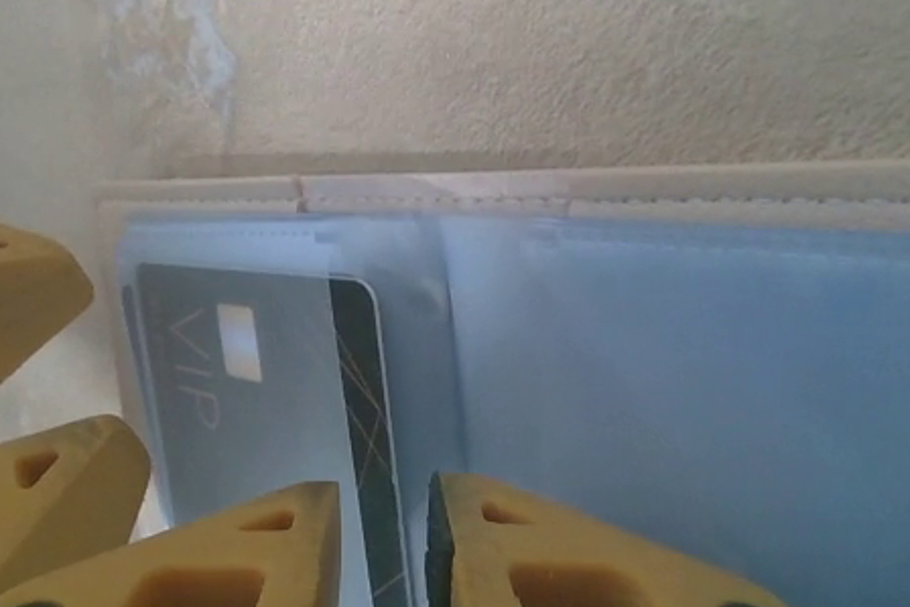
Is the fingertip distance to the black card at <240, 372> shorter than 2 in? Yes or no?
yes
